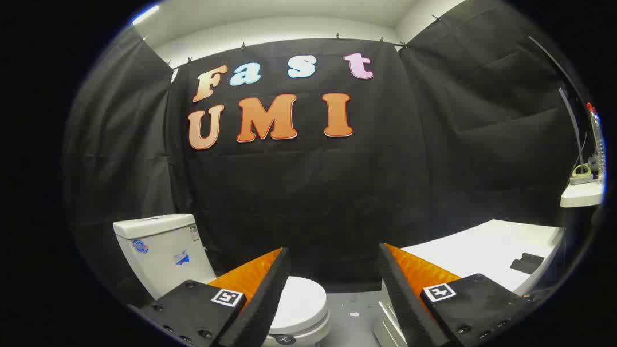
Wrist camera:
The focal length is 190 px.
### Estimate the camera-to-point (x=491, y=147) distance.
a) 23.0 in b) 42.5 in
a

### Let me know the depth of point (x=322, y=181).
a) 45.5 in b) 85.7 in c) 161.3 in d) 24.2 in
a

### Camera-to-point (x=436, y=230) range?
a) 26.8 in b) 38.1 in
b

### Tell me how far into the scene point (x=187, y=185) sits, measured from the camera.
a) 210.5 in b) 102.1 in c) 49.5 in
c

